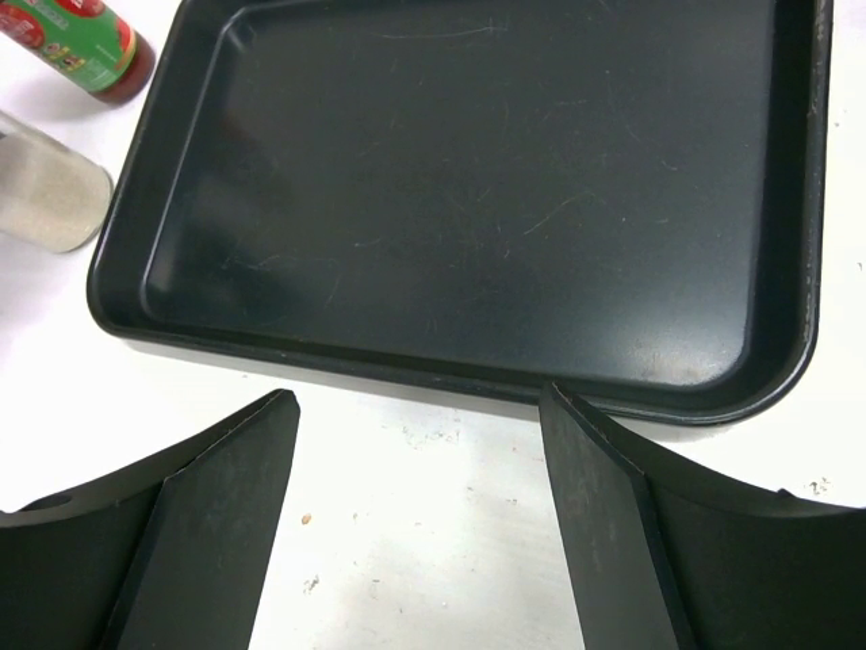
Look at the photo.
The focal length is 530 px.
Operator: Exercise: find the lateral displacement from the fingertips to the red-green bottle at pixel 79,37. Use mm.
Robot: 208 millimeters to the left, approximately.
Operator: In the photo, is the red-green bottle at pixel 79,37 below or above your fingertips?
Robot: The red-green bottle at pixel 79,37 appears above the fingertips in the photo.
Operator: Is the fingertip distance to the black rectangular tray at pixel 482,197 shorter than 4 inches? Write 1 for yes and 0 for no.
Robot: 0
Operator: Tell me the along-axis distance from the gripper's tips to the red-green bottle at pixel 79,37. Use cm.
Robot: I'd say 25.9 centimeters.
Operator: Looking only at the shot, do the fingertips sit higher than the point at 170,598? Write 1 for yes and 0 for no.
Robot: 1.
